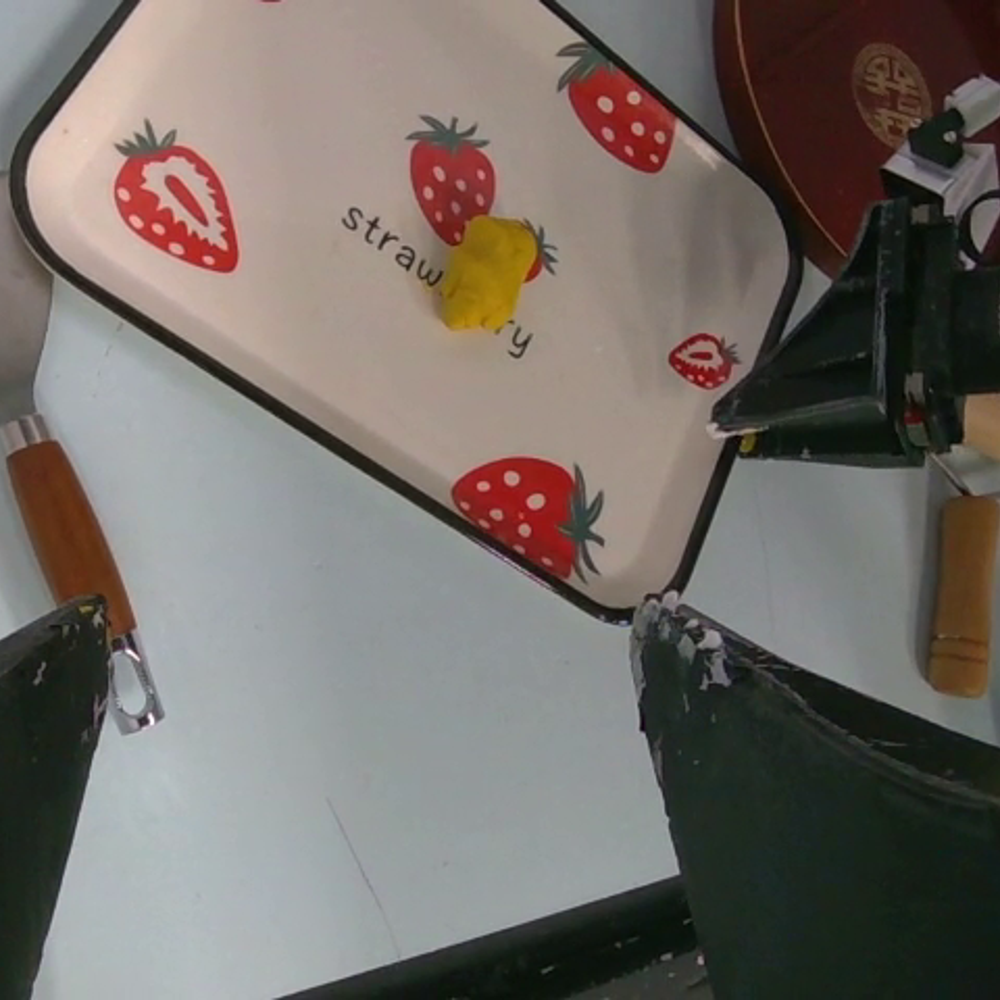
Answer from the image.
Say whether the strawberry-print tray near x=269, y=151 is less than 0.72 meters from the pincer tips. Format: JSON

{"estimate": true}

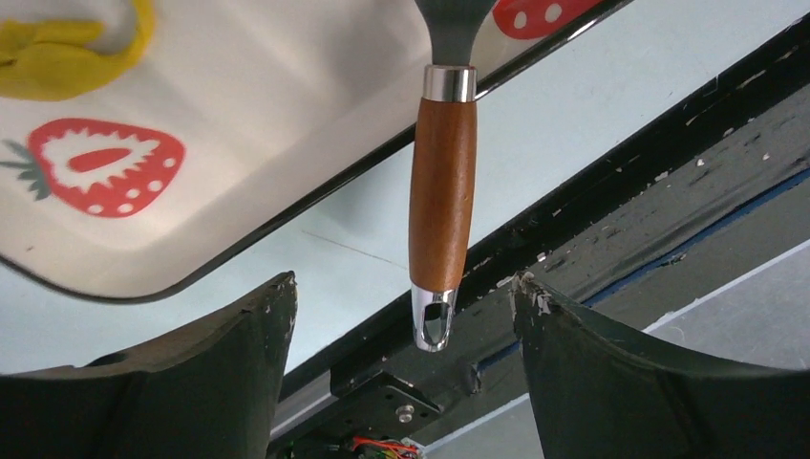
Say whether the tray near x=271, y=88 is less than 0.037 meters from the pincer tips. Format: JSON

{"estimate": false}

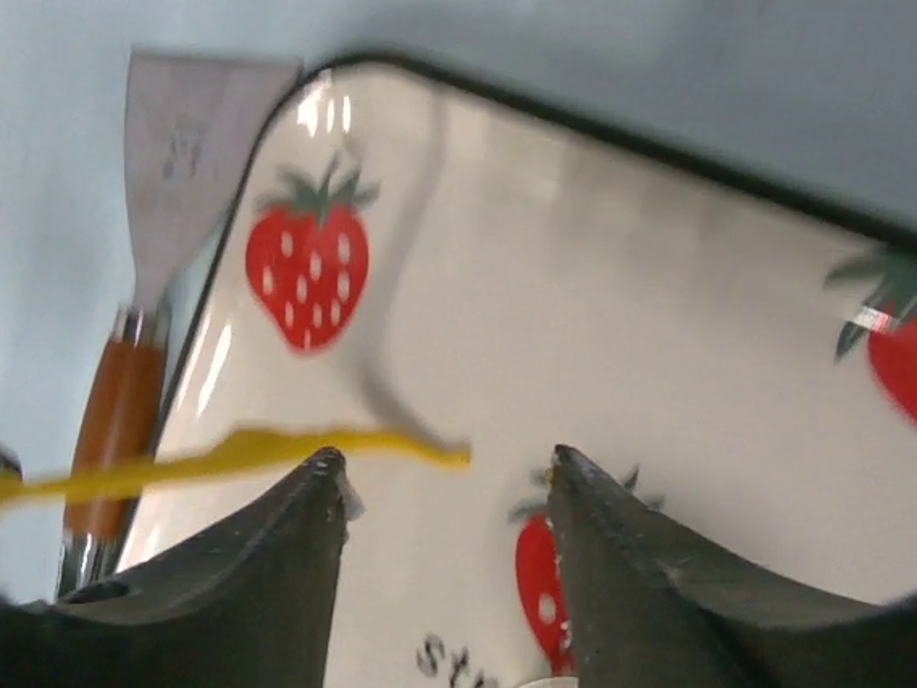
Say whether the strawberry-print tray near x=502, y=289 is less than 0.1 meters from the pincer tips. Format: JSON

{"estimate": true}

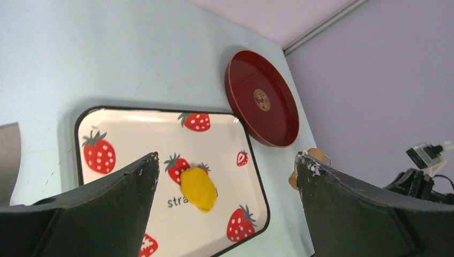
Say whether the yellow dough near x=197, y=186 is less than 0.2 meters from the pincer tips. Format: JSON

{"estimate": false}

